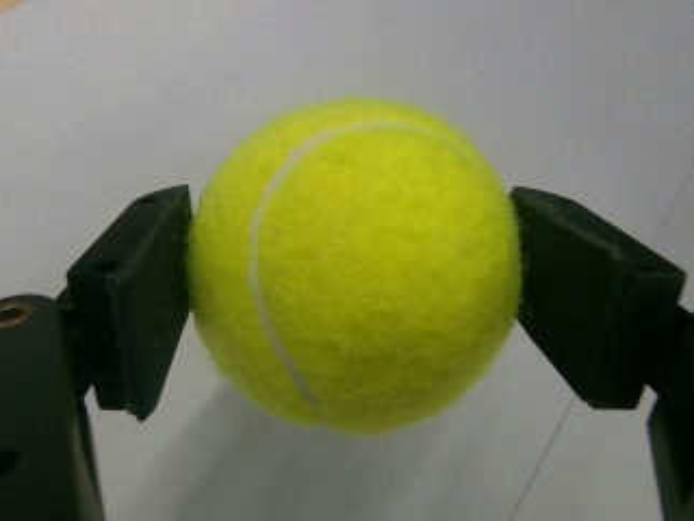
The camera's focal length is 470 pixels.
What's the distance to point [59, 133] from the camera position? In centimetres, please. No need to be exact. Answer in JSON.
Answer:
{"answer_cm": 19}
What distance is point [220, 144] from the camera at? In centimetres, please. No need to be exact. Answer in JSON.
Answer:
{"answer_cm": 20}
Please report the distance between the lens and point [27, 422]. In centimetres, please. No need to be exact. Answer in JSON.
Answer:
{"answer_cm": 5}
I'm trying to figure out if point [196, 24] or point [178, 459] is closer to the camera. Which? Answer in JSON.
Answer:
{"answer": "point [178, 459]"}
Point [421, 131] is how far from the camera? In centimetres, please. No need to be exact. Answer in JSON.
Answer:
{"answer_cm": 9}
